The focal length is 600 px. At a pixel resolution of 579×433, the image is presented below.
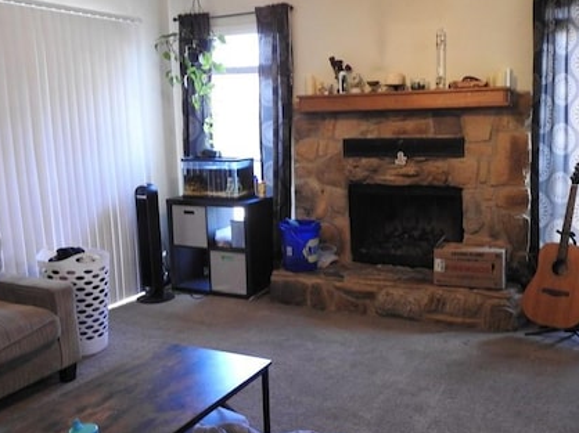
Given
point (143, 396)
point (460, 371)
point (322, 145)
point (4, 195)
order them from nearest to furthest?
point (143, 396), point (460, 371), point (4, 195), point (322, 145)

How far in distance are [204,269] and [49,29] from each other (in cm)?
217

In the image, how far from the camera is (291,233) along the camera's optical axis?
4.42 meters

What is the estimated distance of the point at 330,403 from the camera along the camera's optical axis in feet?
9.31

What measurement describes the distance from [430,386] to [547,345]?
90cm

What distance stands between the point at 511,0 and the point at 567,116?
85 centimetres

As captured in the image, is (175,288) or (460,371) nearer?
(460,371)

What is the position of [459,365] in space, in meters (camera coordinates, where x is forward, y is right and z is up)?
(3.19, 0.92, -0.81)

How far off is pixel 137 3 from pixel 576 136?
336cm

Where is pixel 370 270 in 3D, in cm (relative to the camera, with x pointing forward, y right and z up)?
(430, 59, -39)

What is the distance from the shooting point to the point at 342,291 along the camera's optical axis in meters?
4.15

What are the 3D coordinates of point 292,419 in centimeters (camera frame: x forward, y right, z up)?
(270, 2, -92)

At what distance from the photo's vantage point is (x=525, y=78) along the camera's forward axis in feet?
12.7

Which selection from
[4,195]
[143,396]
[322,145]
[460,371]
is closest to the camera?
[143,396]

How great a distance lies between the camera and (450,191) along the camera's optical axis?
4120 mm

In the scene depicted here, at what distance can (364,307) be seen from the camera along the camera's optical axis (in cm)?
409

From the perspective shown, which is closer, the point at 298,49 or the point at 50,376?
the point at 50,376

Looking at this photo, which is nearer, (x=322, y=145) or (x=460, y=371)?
(x=460, y=371)

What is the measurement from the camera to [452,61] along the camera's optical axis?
161 inches

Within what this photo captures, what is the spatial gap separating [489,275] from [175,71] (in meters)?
3.00

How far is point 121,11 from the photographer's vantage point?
180 inches

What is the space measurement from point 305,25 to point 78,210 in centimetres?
215

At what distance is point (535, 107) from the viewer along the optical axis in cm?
378
